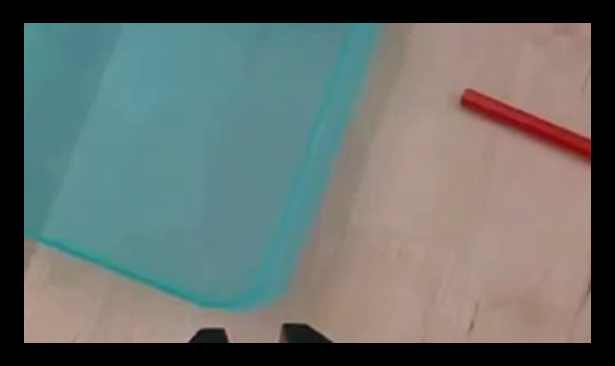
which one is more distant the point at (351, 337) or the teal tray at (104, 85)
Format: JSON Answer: {"value": "teal tray at (104, 85)"}
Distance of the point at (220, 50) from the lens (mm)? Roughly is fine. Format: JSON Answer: {"value_mm": 351}
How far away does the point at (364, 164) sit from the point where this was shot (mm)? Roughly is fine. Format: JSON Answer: {"value_mm": 324}
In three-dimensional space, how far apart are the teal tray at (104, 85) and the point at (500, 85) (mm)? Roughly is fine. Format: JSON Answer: {"value_mm": 187}
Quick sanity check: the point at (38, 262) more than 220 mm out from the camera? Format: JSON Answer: {"value": true}
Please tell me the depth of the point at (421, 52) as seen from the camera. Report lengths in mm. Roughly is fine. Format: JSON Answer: {"value_mm": 335}
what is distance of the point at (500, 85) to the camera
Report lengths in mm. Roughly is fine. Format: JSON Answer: {"value_mm": 325}
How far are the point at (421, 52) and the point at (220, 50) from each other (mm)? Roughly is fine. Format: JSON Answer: {"value_mm": 94}
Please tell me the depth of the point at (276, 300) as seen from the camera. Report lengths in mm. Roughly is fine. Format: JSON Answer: {"value_mm": 312}
